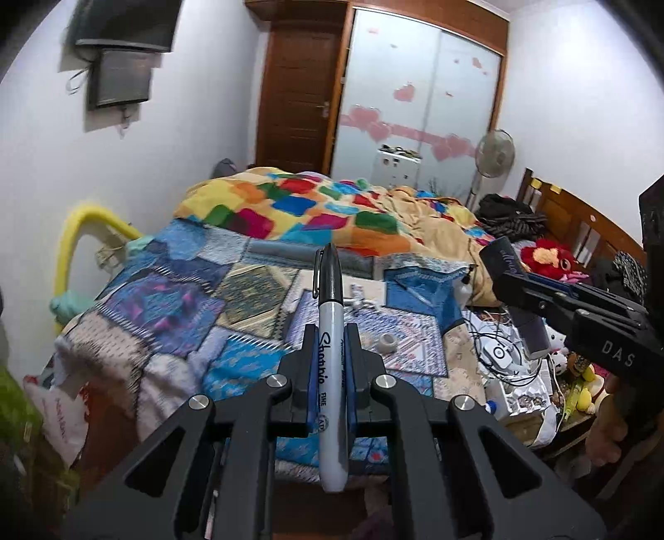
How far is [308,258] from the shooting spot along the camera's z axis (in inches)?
28.88

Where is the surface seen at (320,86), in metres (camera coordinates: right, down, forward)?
(-0.130, -1.973, 2.262)

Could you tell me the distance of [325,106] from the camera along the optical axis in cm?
239.2

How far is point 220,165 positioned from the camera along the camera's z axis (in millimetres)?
1968

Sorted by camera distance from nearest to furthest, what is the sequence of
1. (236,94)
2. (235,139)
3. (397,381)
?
(397,381) → (236,94) → (235,139)

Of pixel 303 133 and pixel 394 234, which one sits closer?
pixel 394 234

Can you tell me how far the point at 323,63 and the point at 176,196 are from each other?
81.06 inches

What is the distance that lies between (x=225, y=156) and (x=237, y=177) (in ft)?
4.97

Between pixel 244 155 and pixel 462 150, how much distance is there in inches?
93.45

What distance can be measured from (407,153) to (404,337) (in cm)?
175.1

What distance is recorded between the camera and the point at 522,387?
45.0 cm

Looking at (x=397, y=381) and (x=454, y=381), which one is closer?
(x=397, y=381)

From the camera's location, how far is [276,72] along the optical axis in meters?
2.18

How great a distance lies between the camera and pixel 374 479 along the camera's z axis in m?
0.35

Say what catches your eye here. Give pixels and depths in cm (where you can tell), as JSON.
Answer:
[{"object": "pedestal fan", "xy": [494, 156], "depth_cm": 154.6}, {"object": "curved yellow foam tube", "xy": [64, 252]}, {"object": "marker", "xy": [331, 357], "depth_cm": 9.8}, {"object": "bed", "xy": [233, 299], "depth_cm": 53.4}, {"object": "wooden door", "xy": [297, 100], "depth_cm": 237.3}]

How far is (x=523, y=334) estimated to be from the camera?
12.9 cm

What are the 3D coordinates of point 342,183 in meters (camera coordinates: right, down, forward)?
(0.056, -0.438, 1.274)

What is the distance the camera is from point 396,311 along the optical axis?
1.845ft
